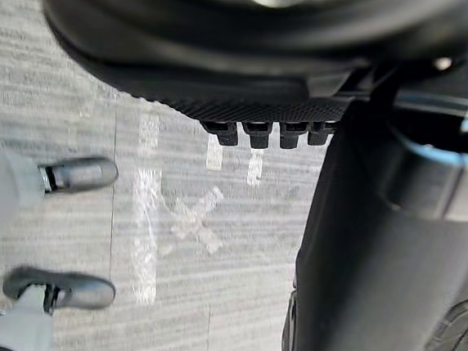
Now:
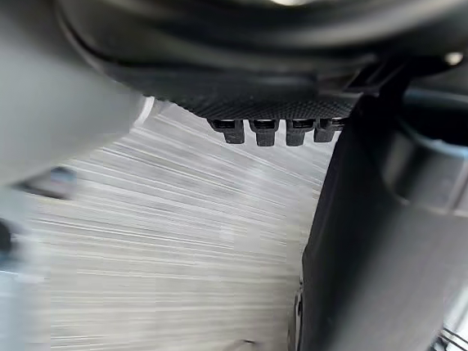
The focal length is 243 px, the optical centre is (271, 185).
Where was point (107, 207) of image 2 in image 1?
[275, 284]
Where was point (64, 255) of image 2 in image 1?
[257, 330]
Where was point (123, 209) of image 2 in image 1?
[284, 282]
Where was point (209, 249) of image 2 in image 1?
hidden
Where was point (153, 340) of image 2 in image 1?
out of view
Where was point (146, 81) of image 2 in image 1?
on the gripper
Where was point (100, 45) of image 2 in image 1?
on the gripper
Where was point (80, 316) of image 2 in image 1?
out of view
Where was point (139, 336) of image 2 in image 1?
out of view
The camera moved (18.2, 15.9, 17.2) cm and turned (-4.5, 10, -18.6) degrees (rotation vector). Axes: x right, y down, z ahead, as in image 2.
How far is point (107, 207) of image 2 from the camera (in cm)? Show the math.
Same point in image 1: (275, 284)
Lens distortion: small
Without the rotation = (275, 284) rotated by (4.5, -10, 18.6) degrees = (205, 254)
Parallax in x = 205 - 107 = 98 px
Pixels from centre = 205 - 271 = -66 px
Depth = (focal length * move right - pixels from centre * move ahead) / parallax = (243 * 18.2 - (-66) * 17.2) / 98 = (4422.6 - (-1135.2)) / 98 = 5557.8 / 98 = 56.7 cm
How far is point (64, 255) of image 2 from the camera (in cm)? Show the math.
Same point in image 1: (257, 330)
Lens distortion: small
Without the rotation = (257, 330) rotated by (4.5, -10, 18.6) degrees = (173, 292)
Parallax in x = 173 - 64 = 109 px
Pixels from centre = 173 - 271 = -98 px
Depth = (focal length * move right - pixels from centre * move ahead) / parallax = (243 * 18.2 - (-98) * 17.2) / 109 = (4422.6 - (-1685.6)) / 109 = 6108.2 / 109 = 56.0 cm
